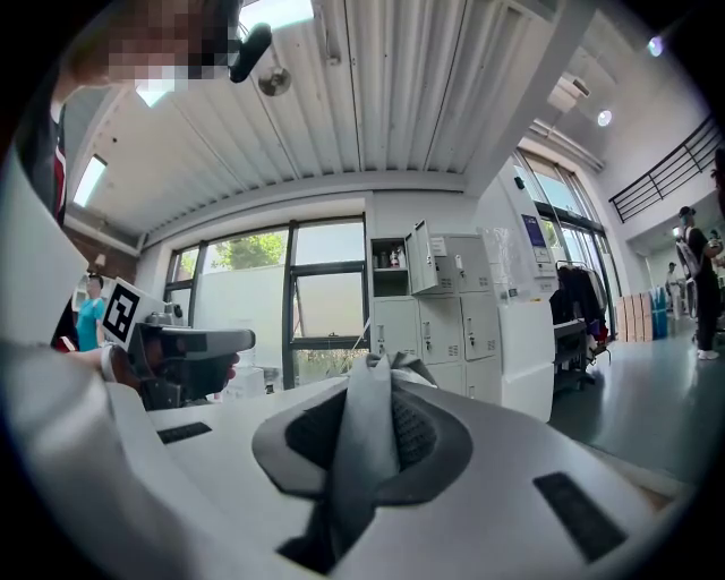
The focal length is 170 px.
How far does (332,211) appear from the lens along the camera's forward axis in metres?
2.16

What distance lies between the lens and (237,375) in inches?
50.98

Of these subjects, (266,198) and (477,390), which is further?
(266,198)

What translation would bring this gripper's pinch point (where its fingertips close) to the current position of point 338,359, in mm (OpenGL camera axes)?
(-299, -761, -1905)

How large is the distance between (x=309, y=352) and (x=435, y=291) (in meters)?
1.66

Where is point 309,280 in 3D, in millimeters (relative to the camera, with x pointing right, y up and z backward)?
(-693, 167, -2171)

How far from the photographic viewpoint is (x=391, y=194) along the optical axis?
1956 mm

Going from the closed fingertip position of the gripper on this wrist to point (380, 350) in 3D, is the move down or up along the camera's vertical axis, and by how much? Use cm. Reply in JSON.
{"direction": "down", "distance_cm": 31.9}

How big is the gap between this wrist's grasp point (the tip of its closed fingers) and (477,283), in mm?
1351

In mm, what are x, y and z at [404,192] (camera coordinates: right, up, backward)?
(529, 1282, -1958)

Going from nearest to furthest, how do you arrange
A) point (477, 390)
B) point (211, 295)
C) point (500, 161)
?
1. point (477, 390)
2. point (500, 161)
3. point (211, 295)

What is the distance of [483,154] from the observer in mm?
1399

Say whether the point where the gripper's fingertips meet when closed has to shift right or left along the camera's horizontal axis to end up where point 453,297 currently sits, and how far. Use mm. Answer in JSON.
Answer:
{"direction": "right", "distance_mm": 645}

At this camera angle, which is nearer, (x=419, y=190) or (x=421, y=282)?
(x=421, y=282)

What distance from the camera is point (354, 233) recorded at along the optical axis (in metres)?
2.25

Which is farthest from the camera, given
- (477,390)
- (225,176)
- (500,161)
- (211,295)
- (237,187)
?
(211,295)

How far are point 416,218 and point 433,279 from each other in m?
1.27

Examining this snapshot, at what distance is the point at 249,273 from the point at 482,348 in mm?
2797

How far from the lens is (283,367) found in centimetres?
189.9

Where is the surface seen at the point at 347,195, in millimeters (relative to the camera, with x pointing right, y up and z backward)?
(-198, 1214, -1955)

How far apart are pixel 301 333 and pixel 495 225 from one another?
2882 mm

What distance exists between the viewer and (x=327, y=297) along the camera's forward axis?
2.15m

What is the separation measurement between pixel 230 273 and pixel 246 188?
1251 millimetres

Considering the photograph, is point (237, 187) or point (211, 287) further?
point (211, 287)

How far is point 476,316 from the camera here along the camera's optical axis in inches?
43.05

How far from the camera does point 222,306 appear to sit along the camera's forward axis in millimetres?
2120

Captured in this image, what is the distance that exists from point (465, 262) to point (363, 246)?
1.33 m
